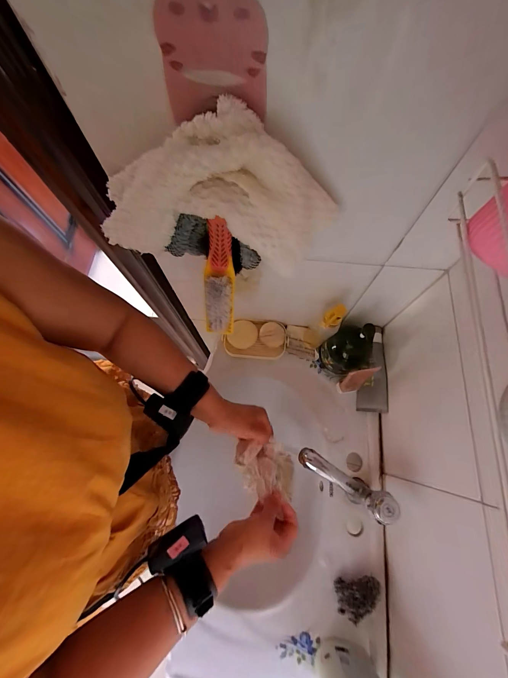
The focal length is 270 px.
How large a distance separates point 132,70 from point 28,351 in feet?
0.73

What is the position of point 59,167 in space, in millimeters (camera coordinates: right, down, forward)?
(-195, -172, 276)

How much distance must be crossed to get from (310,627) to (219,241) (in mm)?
604

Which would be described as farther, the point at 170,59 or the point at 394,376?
the point at 394,376

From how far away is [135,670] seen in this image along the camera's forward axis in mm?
269

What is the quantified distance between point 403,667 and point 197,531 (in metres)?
0.35

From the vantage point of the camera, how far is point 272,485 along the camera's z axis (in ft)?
1.43

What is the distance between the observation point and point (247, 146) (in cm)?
20.4

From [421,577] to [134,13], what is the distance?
69.7 cm

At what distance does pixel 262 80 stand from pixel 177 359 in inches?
12.65

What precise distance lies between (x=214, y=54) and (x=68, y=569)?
0.39 meters

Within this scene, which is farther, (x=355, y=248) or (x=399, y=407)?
(x=399, y=407)

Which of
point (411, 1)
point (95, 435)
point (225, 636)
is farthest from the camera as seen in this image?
point (225, 636)

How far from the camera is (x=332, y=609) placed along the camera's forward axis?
44.3 cm

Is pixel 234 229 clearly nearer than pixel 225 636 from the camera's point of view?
Yes

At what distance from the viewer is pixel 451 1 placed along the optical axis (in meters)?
0.16

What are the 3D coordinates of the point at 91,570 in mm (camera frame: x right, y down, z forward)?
(-137, 194, 231)

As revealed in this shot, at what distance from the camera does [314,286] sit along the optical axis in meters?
0.45

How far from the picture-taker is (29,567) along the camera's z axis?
7.60 inches

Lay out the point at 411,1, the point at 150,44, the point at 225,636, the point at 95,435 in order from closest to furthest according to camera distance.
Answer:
the point at 411,1 < the point at 150,44 < the point at 95,435 < the point at 225,636

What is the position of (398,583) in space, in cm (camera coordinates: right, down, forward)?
(22.6, 38.2, 43.0)

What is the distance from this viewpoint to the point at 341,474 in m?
0.42

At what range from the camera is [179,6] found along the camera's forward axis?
0.17 metres
